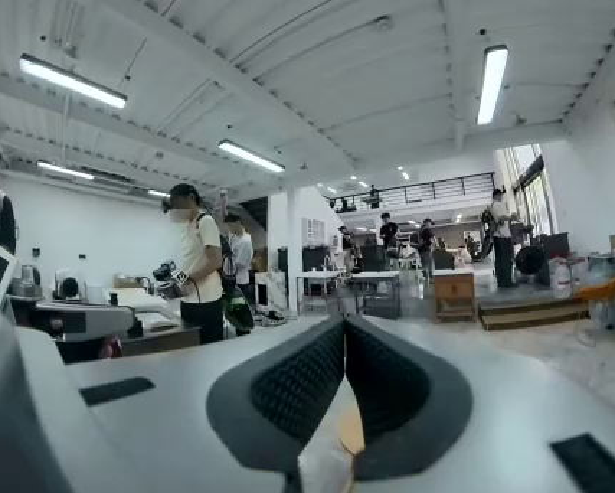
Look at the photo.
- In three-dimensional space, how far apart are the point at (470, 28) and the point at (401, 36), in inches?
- 23.9 in.
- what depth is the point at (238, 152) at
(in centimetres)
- 277.3 cm.
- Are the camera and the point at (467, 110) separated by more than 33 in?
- Yes.
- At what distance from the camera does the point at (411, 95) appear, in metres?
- 1.908 m.
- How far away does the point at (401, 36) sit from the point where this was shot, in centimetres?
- 116.5 cm.
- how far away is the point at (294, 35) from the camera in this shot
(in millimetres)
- 1278 mm.
